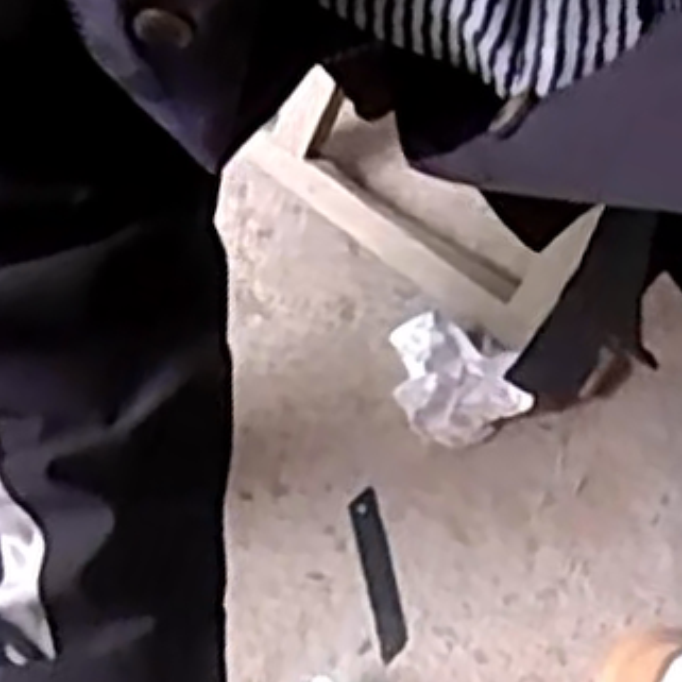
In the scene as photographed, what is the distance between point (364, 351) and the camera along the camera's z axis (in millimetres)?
842

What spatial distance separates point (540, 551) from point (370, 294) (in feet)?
0.597

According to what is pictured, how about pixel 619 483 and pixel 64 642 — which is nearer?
pixel 64 642

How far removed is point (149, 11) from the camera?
0.267 m

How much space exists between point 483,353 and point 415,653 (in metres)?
0.178

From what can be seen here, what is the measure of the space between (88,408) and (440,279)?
0.483 metres

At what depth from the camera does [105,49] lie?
0.918ft

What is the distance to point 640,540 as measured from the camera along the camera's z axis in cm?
79.9

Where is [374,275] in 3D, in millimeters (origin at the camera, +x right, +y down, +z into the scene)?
(20, -38, 855)

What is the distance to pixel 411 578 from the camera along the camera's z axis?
802 mm

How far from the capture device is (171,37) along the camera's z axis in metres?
0.273

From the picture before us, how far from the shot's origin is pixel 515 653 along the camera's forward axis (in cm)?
78.3

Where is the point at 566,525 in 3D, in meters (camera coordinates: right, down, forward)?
(0.128, 0.105, 0.804)

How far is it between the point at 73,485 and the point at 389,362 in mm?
503

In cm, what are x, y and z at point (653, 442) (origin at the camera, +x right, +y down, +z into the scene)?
(18.0, 5.9, 81.8)

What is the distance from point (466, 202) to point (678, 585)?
0.253 metres

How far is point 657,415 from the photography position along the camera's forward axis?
0.821 meters

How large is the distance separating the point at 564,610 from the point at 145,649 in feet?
1.527

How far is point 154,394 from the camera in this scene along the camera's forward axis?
0.370 meters

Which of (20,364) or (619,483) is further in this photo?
(619,483)
